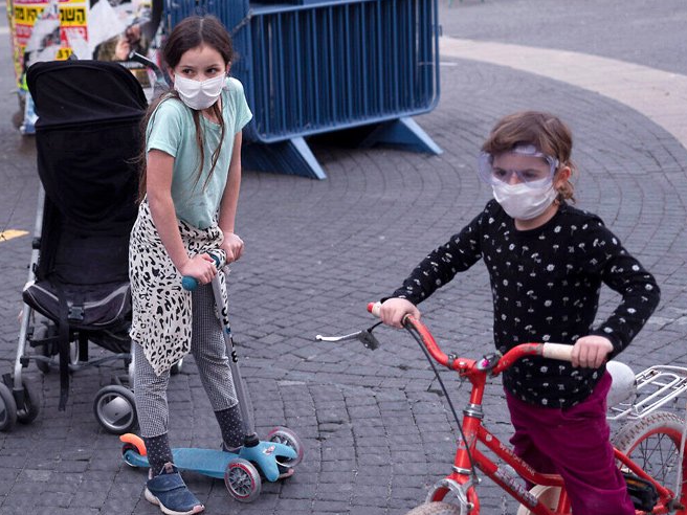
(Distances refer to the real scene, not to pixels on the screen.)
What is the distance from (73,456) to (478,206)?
180 inches

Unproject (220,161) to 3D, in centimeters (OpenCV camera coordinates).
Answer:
(-46, -36, 408)

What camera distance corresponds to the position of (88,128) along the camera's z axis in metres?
5.17

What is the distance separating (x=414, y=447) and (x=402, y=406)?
1.41 feet

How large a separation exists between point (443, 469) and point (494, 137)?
1.90m

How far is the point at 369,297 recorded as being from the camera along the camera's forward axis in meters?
6.70

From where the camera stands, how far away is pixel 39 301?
506 centimetres

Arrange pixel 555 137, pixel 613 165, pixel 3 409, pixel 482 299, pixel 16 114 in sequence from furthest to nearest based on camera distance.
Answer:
pixel 16 114
pixel 613 165
pixel 482 299
pixel 3 409
pixel 555 137

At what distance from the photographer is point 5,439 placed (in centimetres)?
501

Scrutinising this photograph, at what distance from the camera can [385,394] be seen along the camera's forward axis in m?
5.33

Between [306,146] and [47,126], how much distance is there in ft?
16.0

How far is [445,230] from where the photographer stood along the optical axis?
803cm

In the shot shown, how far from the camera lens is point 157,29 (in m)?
10.1

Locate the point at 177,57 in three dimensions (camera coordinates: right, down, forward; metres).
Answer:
(-0.59, -0.71, 3.88)

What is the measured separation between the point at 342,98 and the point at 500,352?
719 cm

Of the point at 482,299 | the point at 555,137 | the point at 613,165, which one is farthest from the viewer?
the point at 613,165

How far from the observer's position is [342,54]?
1005 centimetres

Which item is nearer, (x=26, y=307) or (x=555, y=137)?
(x=555, y=137)

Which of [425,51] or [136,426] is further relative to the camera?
[425,51]

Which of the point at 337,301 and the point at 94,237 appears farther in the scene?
the point at 337,301

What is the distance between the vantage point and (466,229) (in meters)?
3.45

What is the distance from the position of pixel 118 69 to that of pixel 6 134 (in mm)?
7396

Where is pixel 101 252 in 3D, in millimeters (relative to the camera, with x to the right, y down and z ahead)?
(-1189, -23, 5383)
